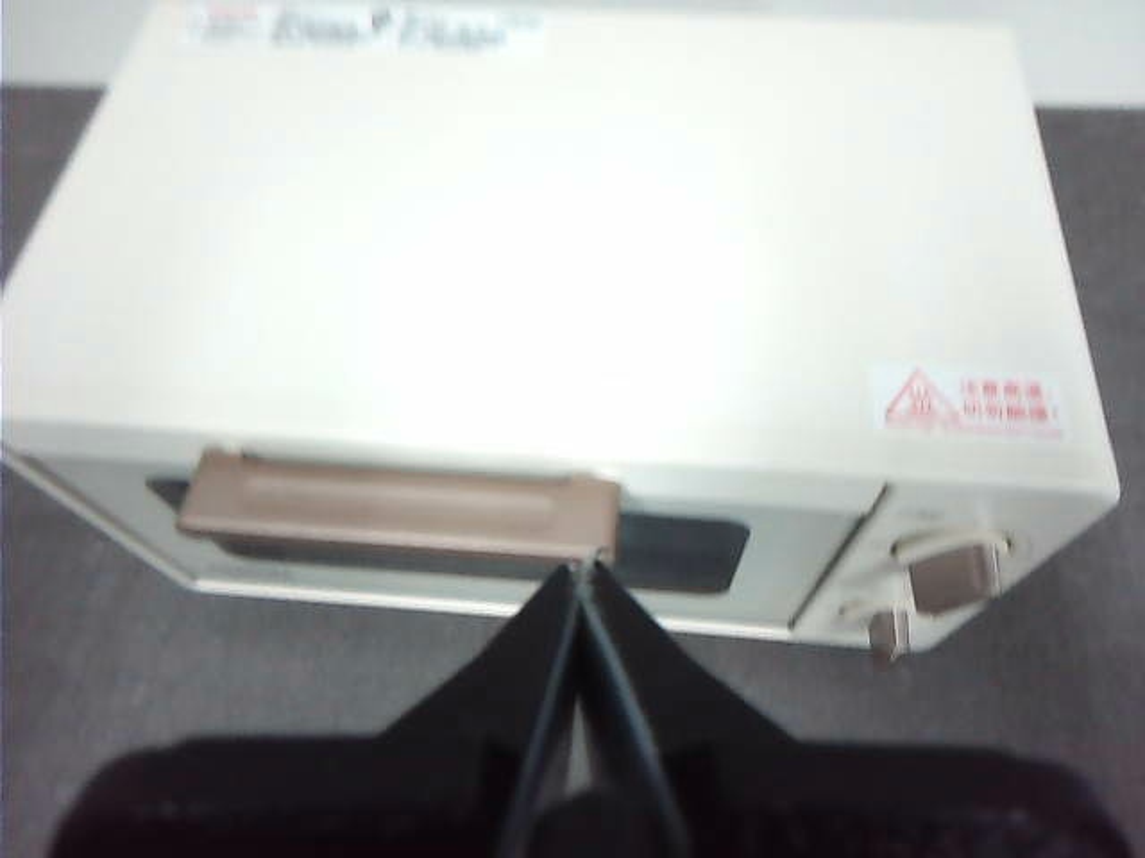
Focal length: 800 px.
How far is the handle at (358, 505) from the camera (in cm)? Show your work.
Physical size: about 13.2 cm
Edge pixels: (187, 493), (617, 524)
Apparent size = sqrt((617 - 187)^2 + (524 - 493)^2) = 431 px
Distance from the camera = focal length * physical size / apparent size = 800 * 13.2 / 431 = 24.5 cm
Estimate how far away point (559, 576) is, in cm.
12.2
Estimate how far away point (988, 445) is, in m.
0.23
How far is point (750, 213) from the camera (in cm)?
27.9
